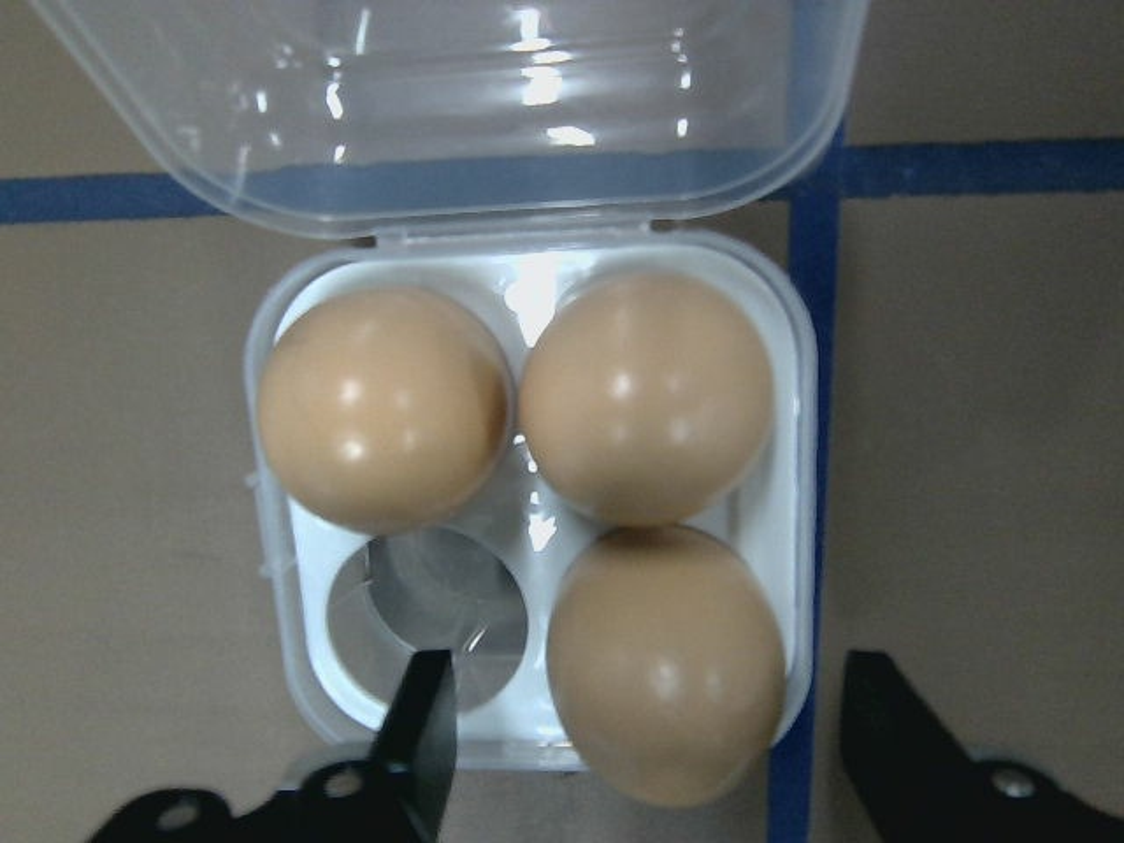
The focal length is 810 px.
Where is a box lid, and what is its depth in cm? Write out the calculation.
Pixel: (318, 118)
Edges: (127, 119), (838, 119)
Apparent size = 838 - 127 = 711 px
True size ≈ 15.2 cm
Depth = focal length · true size / apparent size = 810 · 15.2 / 711 = 17.3 cm
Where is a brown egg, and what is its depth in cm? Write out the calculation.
Pixel: (664, 657)
Edges: (549, 676), (782, 658)
Apparent size = √((782 - 549)² + (676 - 658)²) = 234 px
True size ≈ 4.0 cm
Depth = focal length · true size / apparent size = 810 · 4.0 / 234 = 13.8 cm
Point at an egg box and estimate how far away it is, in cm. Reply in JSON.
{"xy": [510, 141], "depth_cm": 17.0}
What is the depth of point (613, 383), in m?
0.121
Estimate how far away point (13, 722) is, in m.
0.216
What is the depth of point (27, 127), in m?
0.181
